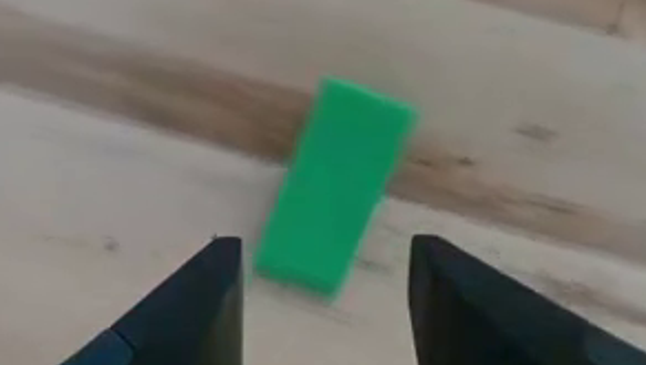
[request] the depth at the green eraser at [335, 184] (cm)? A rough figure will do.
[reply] Somewhere near 15 centimetres.
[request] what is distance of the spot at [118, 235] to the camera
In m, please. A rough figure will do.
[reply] It's 0.16 metres away.
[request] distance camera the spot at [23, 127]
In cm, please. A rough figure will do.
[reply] Close to 15 centimetres.
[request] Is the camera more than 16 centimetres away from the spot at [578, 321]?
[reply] No.
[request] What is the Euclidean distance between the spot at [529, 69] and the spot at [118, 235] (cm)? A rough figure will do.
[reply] Somewhere around 10 centimetres.
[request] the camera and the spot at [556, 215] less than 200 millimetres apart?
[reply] Yes.
